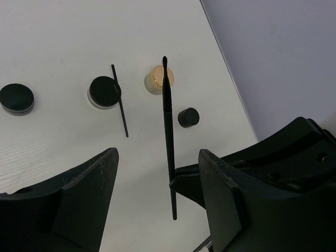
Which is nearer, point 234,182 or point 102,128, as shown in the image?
point 234,182

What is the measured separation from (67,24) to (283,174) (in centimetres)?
46.1

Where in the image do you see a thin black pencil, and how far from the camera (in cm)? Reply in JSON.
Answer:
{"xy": [120, 101], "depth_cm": 43.7}

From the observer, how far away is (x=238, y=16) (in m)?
0.638

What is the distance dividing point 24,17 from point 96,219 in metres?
0.429

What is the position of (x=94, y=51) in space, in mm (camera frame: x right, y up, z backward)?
(-151, 166, -431)

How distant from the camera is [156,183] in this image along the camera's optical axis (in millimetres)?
446

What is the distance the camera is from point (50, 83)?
14.69 inches

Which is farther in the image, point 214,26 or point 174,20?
point 214,26

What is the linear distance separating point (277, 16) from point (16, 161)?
2.283 feet

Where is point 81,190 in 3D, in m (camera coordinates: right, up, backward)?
(-0.037, -0.027, -0.088)

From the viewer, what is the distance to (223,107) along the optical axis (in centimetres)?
60.8

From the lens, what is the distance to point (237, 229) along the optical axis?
0.069 metres

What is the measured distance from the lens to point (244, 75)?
688mm

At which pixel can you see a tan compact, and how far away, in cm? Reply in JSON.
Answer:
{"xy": [158, 79], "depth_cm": 44.7}

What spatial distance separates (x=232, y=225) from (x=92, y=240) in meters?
0.069

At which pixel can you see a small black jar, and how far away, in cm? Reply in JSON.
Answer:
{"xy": [188, 117], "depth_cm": 49.1}

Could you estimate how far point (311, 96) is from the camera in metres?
0.558

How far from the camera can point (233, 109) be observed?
0.632 meters

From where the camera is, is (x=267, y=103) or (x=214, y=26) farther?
(x=214, y=26)
